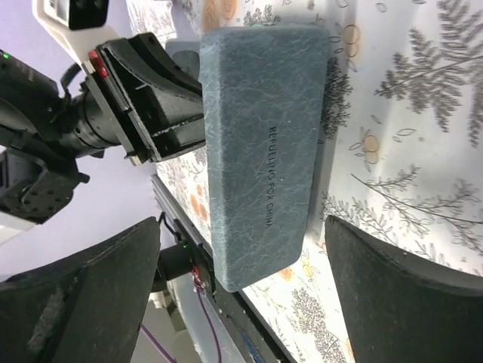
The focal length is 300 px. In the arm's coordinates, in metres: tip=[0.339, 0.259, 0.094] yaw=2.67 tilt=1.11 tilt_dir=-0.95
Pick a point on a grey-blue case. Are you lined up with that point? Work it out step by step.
Grey-blue case: at (262, 79)
Where the gripper would land if it went straight down: (355, 187)
Error right in the image ≈ -0.011 m
Error up in the image ≈ 0.067 m
Image right, in the arm's axes = (cos(yaw), sin(yaw)) = (cos(2.67), sin(2.67)) = (-0.891, 0.454)
Image up, in the arm's axes = (-sin(yaw), cos(yaw)) = (-0.454, -0.891)
Move = error right × image right + error up × image up = -0.011 × (-0.891, 0.454) + 0.067 × (-0.454, -0.891) = (-0.021, -0.065) m
Target = tip + move = (0.339, 0.259) + (-0.021, -0.065) = (0.318, 0.194) m
Distance to move = √((-0.021)² + (-0.065)²) = 0.068 m
Lined up (within 0.02 m)? 0.068 ≥ 0.02, so no
